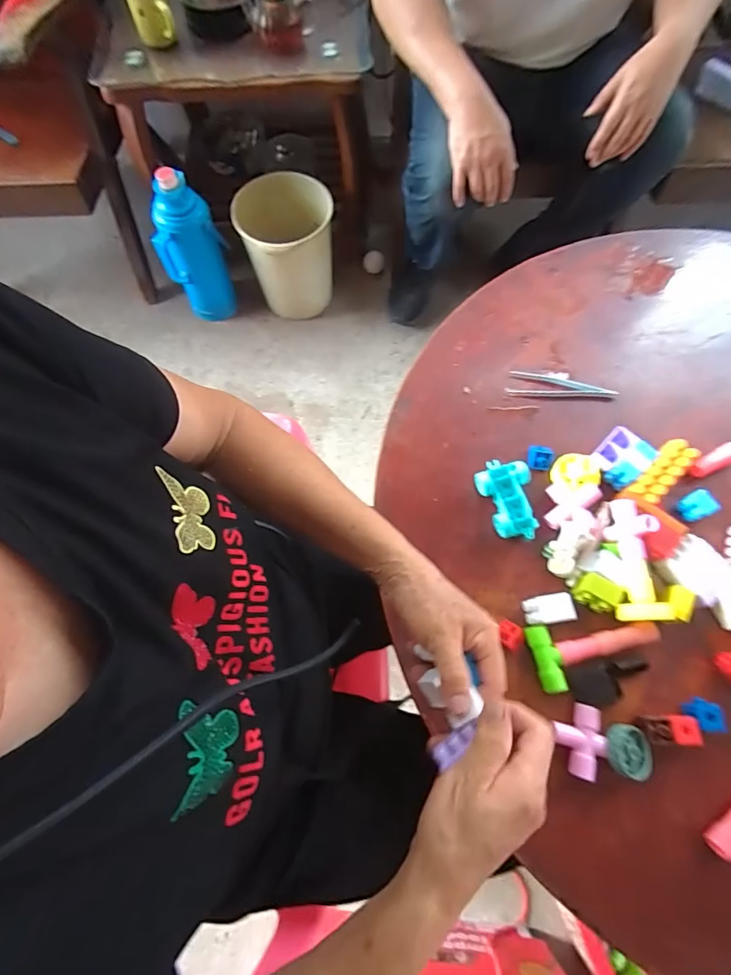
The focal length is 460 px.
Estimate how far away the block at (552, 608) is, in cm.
42.8
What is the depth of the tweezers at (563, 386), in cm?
52.6
